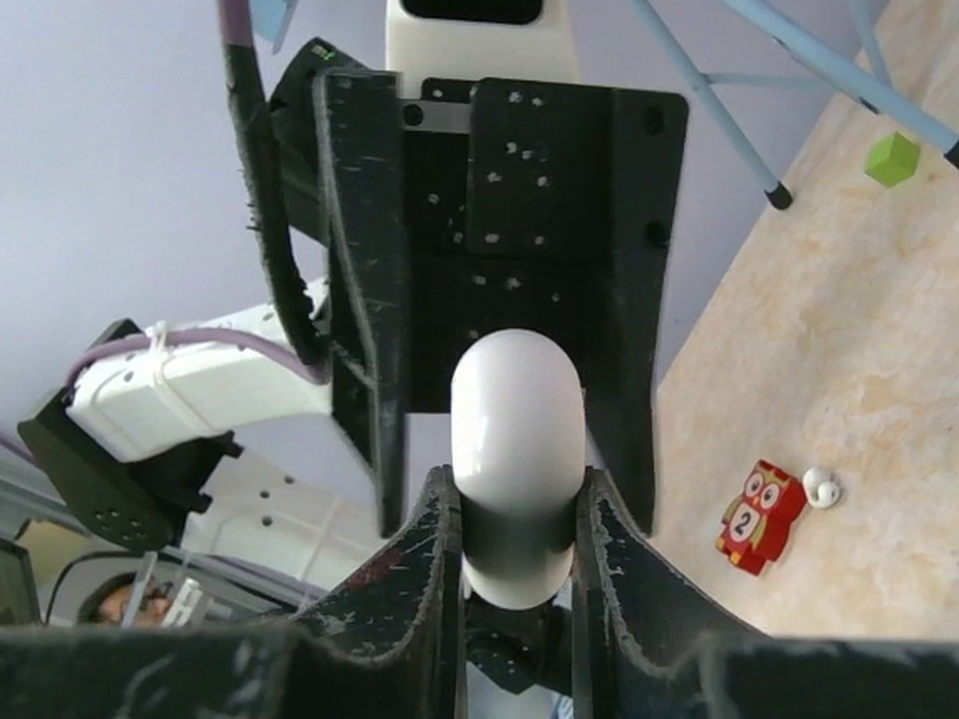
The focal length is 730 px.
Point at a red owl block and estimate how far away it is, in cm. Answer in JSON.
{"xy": [765, 512], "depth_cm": 47.5}
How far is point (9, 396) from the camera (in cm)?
76.8
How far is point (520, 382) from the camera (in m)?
0.122
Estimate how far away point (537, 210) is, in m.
0.206
